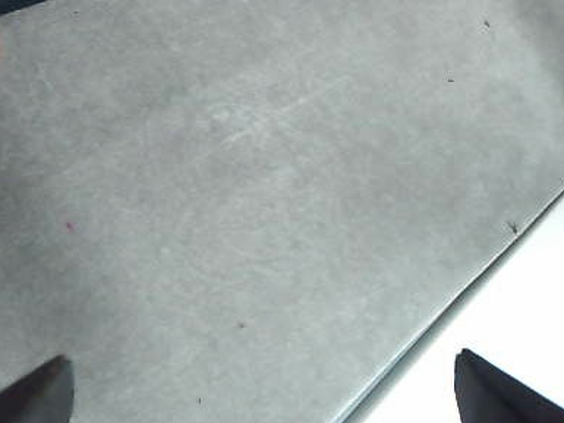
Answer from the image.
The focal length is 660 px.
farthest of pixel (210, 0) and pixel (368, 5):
Pixel (368, 5)
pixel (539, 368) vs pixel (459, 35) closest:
Pixel (539, 368)
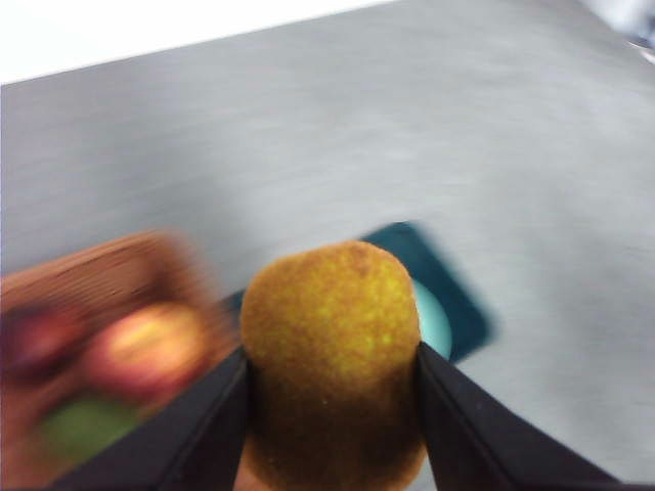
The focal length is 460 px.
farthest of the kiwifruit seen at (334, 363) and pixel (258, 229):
Pixel (258, 229)
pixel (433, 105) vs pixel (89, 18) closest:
Pixel (89, 18)
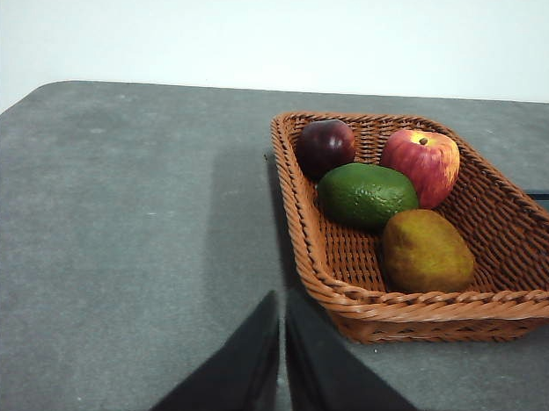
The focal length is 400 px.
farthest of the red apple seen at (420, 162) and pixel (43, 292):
The red apple seen at (420, 162)
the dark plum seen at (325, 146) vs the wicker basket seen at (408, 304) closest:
The wicker basket
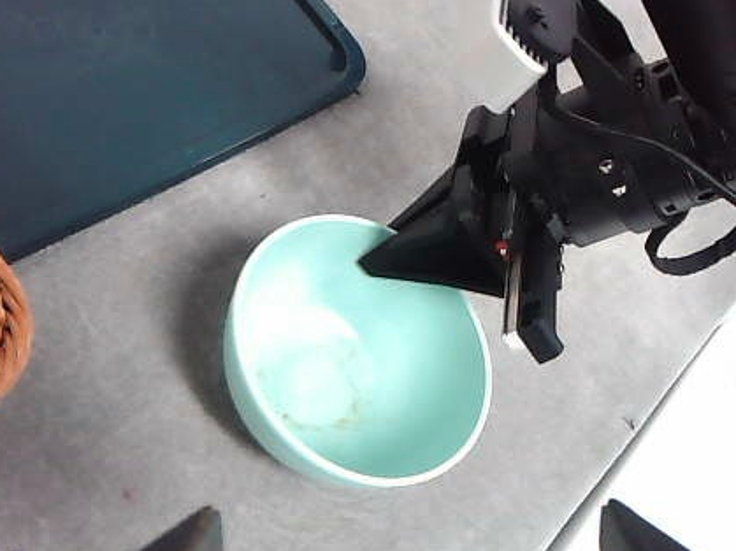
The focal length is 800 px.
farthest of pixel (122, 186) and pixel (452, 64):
Pixel (452, 64)
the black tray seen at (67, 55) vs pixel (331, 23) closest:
The black tray seen at (67, 55)
